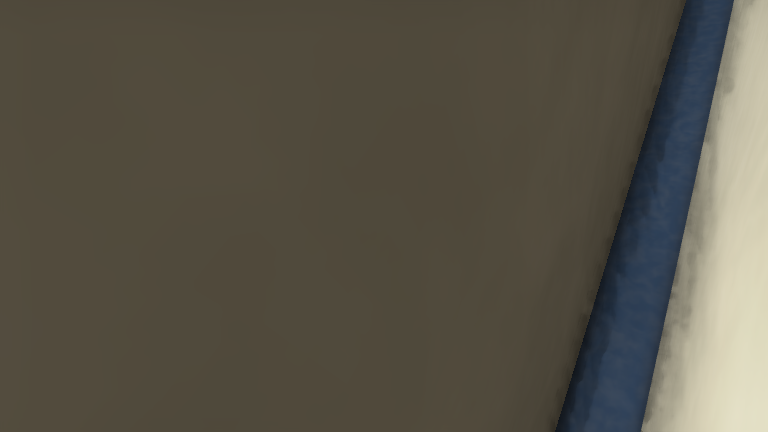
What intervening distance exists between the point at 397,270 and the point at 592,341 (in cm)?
129.5

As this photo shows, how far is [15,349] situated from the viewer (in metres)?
0.101

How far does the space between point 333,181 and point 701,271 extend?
77.1 centimetres

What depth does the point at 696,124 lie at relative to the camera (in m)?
1.634

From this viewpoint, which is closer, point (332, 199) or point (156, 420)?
point (156, 420)

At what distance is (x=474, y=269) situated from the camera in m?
0.355

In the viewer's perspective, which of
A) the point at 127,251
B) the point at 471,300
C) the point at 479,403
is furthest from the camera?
the point at 479,403

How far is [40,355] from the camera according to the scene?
0.345 feet

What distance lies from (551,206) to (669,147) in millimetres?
1441

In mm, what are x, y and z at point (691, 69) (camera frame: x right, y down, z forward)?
(1410, -672, 1817)

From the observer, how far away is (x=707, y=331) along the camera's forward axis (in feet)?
1.622

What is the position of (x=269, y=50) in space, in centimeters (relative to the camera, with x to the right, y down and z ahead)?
(-4.1, -5.9, 14.2)

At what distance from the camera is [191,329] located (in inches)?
5.50

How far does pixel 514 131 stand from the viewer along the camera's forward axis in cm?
36.7

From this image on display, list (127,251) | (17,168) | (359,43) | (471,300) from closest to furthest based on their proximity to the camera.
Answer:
(17,168) → (127,251) → (359,43) → (471,300)

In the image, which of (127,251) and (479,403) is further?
(479,403)

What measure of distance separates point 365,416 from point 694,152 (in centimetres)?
184.1

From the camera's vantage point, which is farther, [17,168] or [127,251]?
[127,251]

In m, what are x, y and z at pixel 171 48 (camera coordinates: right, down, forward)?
(-0.062, -0.049, 0.116)

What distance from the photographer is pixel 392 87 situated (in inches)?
8.06

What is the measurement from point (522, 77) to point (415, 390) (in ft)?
0.924

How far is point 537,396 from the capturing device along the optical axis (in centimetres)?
78.4

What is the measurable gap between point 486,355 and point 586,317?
0.975 metres
